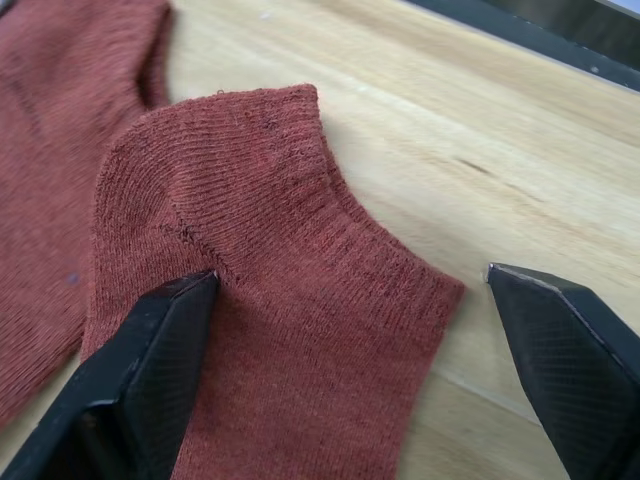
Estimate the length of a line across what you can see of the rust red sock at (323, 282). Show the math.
Physical size ≈ 9.4 cm
Opposite edges: (90, 281), (460, 284)
Size in the image = sqrt((460 - 90)^2 + (284 - 281)^2) = 370 px
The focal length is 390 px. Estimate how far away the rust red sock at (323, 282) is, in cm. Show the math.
Distance = focal length * physical size / size in the image = 390 * 9.4 / 370 = 9.9 cm
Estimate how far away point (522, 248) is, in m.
0.11
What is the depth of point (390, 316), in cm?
9.5
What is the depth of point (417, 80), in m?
0.12
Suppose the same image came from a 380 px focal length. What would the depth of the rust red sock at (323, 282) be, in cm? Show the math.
Distance = focal length * physical size / size in the image = 380 * 9.4 / 370 = 9.7 cm
